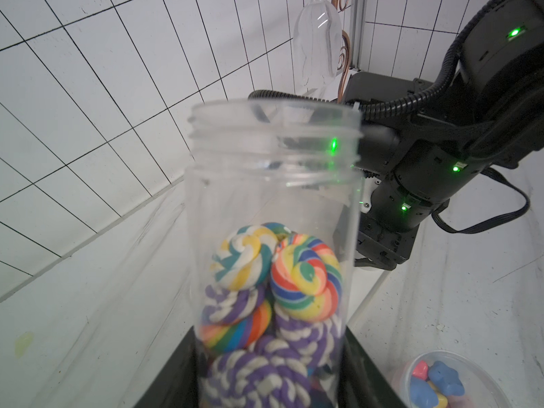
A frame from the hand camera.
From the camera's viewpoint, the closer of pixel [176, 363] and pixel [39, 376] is pixel [176, 363].
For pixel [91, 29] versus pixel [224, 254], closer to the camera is pixel [224, 254].
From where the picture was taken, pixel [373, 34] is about 678 millimeters away.
